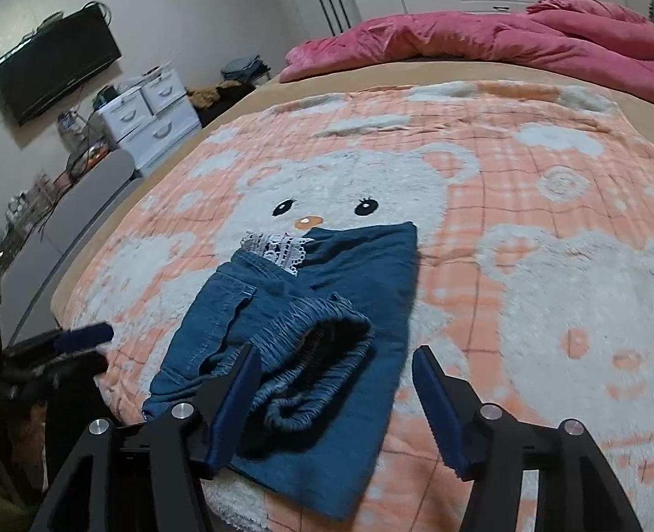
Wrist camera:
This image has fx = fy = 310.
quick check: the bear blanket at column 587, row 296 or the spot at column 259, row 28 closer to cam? That's the bear blanket at column 587, row 296.
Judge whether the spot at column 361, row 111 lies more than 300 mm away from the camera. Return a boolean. True
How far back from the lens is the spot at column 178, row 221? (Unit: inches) 18.5 in.
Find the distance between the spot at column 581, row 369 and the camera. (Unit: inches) Approximately 5.4 in.
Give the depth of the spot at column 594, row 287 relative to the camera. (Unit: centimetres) Around 17.0 cm.
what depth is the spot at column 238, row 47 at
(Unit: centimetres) That's 214.1 cm.
